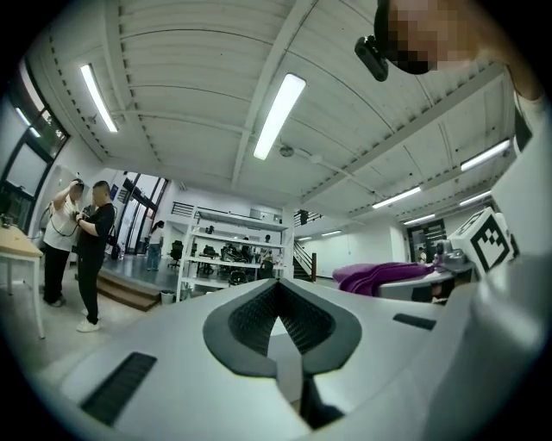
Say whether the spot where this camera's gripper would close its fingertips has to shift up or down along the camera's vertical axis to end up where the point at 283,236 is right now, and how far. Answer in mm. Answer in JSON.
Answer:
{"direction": "down", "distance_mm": 417}

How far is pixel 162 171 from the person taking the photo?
233.0cm

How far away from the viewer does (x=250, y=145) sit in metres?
2.01

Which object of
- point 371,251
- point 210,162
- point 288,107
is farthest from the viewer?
point 371,251

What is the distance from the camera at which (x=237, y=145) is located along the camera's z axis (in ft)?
6.52

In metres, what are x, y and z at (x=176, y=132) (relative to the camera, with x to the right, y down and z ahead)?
(-1.648, -1.409, 1.616)

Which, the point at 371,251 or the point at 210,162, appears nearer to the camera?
the point at 210,162

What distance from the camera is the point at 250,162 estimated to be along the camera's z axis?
239.7 centimetres

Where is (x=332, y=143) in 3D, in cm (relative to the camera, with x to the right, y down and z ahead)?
(88.7, -115.3, 178.5)

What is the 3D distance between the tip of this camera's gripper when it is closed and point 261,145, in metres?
1.77

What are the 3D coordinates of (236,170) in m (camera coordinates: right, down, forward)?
(-0.737, -0.887, 2.330)

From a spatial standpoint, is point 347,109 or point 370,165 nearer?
point 347,109

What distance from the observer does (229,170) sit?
263.1 cm

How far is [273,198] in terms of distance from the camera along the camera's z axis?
331.5cm

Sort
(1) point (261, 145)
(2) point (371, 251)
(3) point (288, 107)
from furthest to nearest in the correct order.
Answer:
(2) point (371, 251), (1) point (261, 145), (3) point (288, 107)

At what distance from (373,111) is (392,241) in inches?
177.46

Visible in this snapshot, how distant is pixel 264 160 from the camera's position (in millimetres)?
2340

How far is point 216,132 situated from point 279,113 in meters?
1.15

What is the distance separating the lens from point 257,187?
3196 mm

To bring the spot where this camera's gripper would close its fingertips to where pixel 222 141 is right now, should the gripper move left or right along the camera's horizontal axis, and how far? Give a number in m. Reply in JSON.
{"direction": "left", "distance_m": 0.895}

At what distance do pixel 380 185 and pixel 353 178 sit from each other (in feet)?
3.10

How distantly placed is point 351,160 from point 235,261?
9.330 feet

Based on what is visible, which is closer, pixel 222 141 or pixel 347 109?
pixel 347 109

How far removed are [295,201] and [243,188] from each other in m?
1.43

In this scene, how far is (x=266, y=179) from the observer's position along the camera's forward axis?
292.2cm

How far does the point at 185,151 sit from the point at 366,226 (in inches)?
246.48

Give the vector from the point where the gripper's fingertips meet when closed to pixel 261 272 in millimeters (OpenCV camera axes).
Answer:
(-205, 735, 1632)
